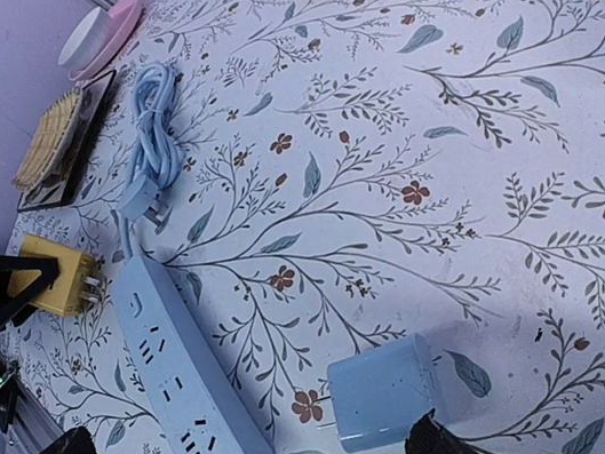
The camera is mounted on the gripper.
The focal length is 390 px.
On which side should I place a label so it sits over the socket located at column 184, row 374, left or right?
left

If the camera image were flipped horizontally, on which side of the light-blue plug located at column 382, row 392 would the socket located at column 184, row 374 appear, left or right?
right

